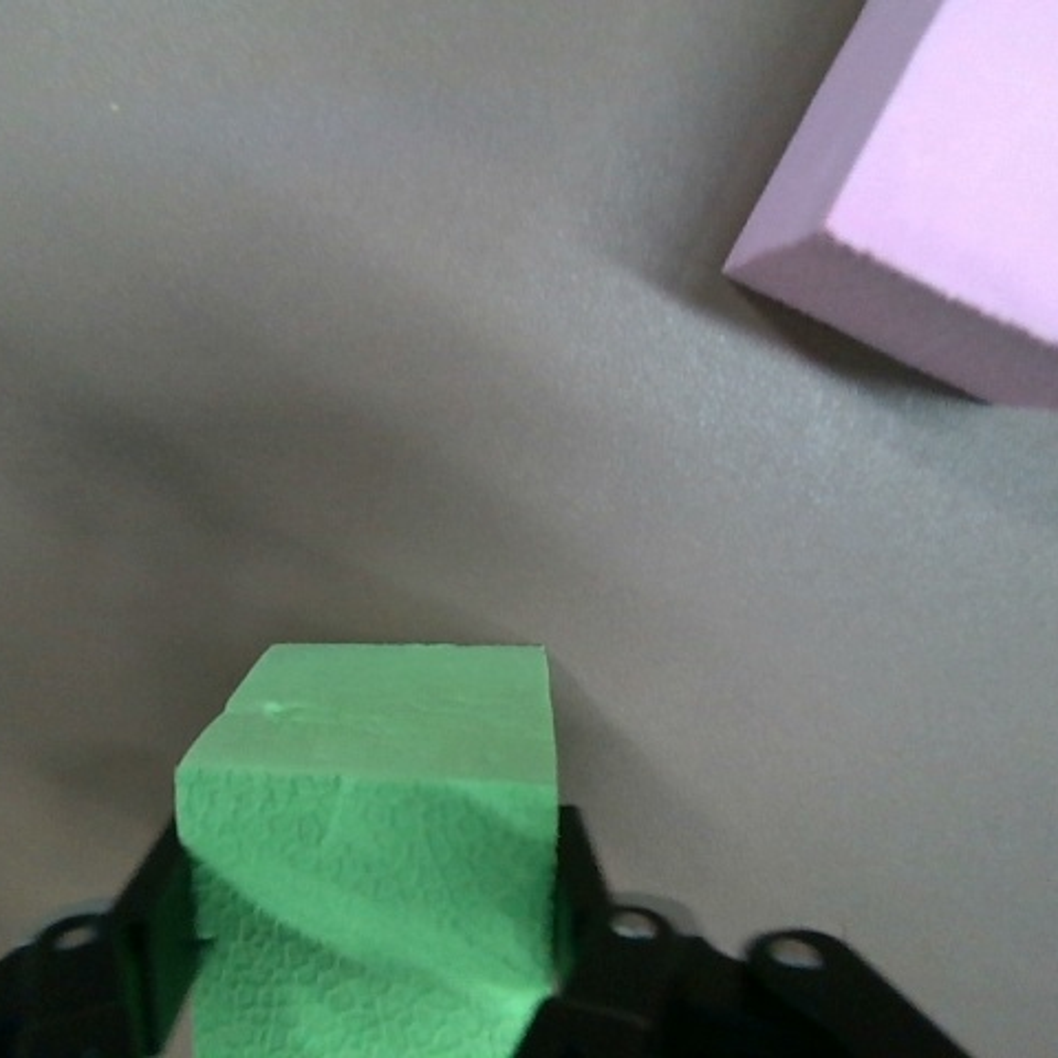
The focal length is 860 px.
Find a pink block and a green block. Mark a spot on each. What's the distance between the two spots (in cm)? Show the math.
Pink block: pixel (946, 210), depth ≈ 10.4 cm
Green block: pixel (369, 792), depth ≈ 12.2 cm
Difference across the image ≈ 10.6 cm
Depth difference = 12.2 − 10.4 = 1.8 cm
Total distance = √(difference across the image² + depth difference²) = √(10.6² + 1.8²) = 10.8 cm
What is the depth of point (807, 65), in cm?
15.2
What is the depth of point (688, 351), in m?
0.164
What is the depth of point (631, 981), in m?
0.099
